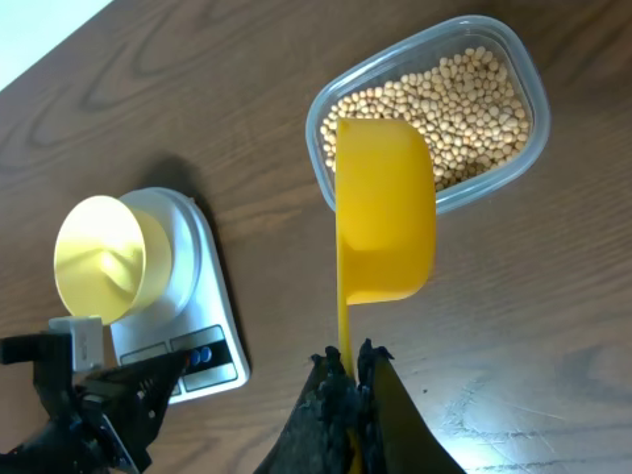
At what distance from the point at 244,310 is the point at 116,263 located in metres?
0.142

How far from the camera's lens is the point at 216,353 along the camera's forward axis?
0.414m

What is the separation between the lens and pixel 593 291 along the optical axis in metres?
0.295

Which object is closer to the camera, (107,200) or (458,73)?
(458,73)

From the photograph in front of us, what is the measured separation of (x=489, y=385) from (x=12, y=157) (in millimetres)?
661

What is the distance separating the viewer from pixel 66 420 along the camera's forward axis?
0.333m

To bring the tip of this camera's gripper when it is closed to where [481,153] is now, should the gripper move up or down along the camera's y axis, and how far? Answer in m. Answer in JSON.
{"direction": "up", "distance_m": 0.093}

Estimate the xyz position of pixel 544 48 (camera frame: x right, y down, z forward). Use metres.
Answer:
(0.177, -0.146, 0.318)

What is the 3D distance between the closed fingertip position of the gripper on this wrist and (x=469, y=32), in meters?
0.269

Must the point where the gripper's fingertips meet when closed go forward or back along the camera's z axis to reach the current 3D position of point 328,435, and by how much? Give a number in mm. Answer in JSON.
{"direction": "back", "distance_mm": 28}

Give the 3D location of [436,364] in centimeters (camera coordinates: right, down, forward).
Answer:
(9.8, 10.3, 34.1)

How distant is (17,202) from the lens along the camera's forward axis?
59.7 cm

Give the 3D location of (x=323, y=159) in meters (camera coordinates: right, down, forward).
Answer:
(0.006, -0.057, 0.318)

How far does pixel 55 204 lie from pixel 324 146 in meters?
0.417

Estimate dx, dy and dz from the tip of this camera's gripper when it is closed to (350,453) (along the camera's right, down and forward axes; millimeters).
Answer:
(0, -3, -33)

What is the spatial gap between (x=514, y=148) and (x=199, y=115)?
324 mm

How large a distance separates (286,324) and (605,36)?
0.349 m

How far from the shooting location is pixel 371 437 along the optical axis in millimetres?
65

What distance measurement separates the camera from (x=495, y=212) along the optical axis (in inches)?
12.87

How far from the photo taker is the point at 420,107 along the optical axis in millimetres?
312

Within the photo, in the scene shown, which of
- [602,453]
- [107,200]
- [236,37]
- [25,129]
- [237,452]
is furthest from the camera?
[25,129]

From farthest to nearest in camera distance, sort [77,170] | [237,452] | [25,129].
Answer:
[25,129] > [77,170] > [237,452]

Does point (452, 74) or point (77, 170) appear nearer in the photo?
point (452, 74)

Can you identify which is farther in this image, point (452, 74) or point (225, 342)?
point (225, 342)

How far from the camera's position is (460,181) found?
0.297 meters

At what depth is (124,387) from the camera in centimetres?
34.9

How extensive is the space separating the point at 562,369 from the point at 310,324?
0.681ft
